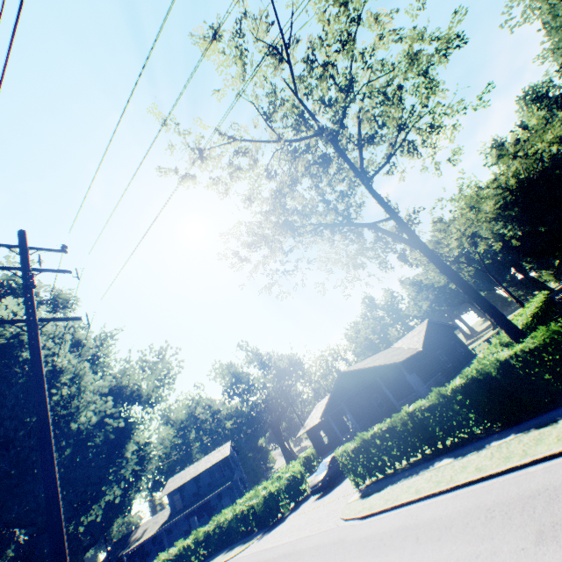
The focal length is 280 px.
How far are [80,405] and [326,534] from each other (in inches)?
583

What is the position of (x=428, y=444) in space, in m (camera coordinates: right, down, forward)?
(6.94, 7.73, 13.27)

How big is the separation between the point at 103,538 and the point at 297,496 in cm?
6626

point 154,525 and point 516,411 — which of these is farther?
point 154,525

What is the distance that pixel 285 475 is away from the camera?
2469cm

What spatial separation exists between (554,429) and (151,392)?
2481 cm

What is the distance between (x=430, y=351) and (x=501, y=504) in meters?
21.9

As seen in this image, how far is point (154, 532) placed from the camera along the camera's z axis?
36531 mm

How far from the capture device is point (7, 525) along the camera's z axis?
17.1 metres

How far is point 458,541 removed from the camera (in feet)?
22.2

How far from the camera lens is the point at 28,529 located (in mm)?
17656

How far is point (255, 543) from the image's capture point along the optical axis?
19.7 metres

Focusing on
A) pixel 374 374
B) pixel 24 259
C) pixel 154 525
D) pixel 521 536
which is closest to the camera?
pixel 521 536

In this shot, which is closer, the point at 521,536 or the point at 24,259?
the point at 521,536

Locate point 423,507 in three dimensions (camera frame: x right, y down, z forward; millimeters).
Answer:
(4773, 7592, 9398)

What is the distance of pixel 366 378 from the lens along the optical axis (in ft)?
82.1

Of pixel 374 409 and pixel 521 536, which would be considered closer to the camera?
pixel 521 536

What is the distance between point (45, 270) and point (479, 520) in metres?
13.1

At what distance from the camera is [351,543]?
10.3 metres

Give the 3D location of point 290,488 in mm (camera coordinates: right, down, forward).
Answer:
(799, 17992, 24344)

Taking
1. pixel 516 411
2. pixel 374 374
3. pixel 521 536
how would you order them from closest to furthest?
pixel 521 536 → pixel 516 411 → pixel 374 374

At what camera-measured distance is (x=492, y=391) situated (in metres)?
11.4

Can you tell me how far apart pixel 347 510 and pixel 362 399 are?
731 inches
